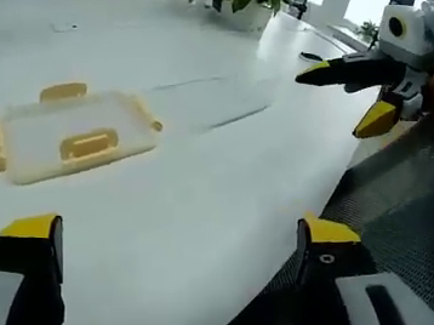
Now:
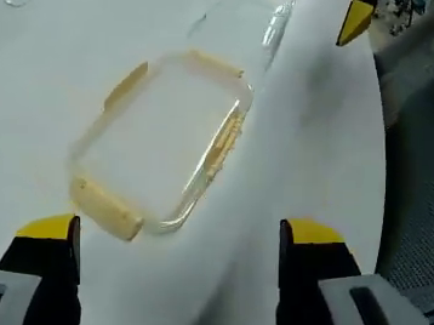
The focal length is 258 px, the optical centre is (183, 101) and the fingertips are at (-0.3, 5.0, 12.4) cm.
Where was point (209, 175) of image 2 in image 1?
[68, 170]
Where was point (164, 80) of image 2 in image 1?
[98, 107]
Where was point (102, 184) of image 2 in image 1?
[6, 138]
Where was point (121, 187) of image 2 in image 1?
[14, 147]
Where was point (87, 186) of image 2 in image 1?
out of view
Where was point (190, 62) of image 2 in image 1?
[129, 105]
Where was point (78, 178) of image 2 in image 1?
out of view
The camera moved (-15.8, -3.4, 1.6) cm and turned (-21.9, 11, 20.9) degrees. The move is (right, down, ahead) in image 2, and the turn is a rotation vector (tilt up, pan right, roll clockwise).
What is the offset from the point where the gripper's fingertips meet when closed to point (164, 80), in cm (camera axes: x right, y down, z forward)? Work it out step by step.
In image 1: (98, 107)
Lens distortion: small
Without the rotation = (98, 107) rotated by (21.9, -11, -20.9) degrees = (24, 48)
Parallax in x = 24 - 164 = -140 px
Pixels from centre = 24 - 183 = -159 px
Depth = (focal length * move right - pixels from centre * move ahead) / parallax = (258 * (-15.8) - (-159) * 1.6) / (-140) = (-4076.4 - (-254.4)) / (-140) = -3822 / (-140) = 27.3 cm
Right of the camera = (x - centre x) * depth / focal length = (164 - 183) * 27.3 / 258 = -2.0 cm
Down from the camera = (y - centre y) * depth / focal length = (80 - 101) * 27.3 / 258 = -2.2 cm
Offset = (right, down, depth) - fingertips = (-2.0, -2.2, 27.3) - (-0.3, 5.0, 12.4) = (-1.7, -7.2, 14.9) cm
Between the fingers? no
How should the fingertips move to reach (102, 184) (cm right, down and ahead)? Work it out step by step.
In image 1: (6, 138)
Lens distortion: too large to triangulate
Estimated depth ~ 19.1 cm
Right of the camera ~ -6.4 cm
Down from the camera ~ 6.6 cm
Offset = (right, down, depth) - fingertips = (-6.4, 6.6, 19.1) - (-0.3, 5.0, 12.4) = (-6.1, 1.6, 6.7) cm
Between the fingers? no
